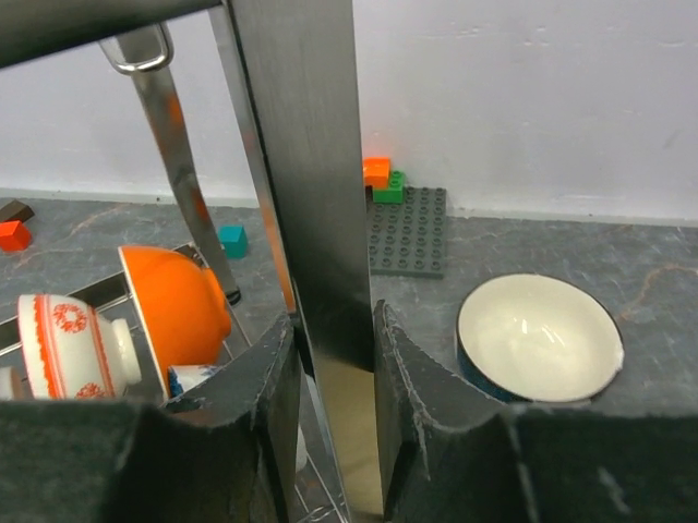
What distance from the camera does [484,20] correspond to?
403 mm

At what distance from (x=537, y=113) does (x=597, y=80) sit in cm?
5.6

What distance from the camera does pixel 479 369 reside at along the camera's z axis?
0.323 m

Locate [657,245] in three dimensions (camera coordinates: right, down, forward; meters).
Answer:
(0.307, -0.016, 0.470)

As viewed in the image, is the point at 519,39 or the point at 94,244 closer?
the point at 519,39

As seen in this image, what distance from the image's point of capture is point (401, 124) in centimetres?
48.9

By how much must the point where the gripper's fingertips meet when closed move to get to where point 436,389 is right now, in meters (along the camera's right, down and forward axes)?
(0.019, 0.005, -0.067)

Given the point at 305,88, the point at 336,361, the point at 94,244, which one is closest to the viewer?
the point at 305,88

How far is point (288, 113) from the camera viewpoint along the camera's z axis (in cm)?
8.1

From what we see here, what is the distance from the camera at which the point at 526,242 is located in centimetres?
48.7

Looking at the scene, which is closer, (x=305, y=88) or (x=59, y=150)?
(x=305, y=88)

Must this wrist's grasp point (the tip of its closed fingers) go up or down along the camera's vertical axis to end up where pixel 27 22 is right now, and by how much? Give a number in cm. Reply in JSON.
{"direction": "up", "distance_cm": 4.5}

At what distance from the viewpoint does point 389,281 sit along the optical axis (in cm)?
46.3

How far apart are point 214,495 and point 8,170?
2.404 ft

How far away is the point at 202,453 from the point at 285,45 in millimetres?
61

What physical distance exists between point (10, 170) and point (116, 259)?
0.252 meters

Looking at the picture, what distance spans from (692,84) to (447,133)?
0.212 metres

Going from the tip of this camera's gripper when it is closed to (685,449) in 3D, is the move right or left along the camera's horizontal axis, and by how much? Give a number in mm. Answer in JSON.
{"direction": "right", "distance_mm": 27}

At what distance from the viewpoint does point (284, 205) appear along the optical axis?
0.092m

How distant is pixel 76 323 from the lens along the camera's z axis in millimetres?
290

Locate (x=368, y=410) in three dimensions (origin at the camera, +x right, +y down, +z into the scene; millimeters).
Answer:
(6, 45, 142)

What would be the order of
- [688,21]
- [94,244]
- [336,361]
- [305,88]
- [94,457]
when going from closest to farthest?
[94,457]
[305,88]
[336,361]
[688,21]
[94,244]

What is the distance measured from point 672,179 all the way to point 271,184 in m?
0.526

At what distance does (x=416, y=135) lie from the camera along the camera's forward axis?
49.6 cm

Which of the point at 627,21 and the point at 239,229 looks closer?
the point at 627,21

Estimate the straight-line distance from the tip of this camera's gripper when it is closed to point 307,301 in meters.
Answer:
0.041

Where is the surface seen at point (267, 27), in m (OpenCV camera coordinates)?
(-0.012, -0.036, 0.072)
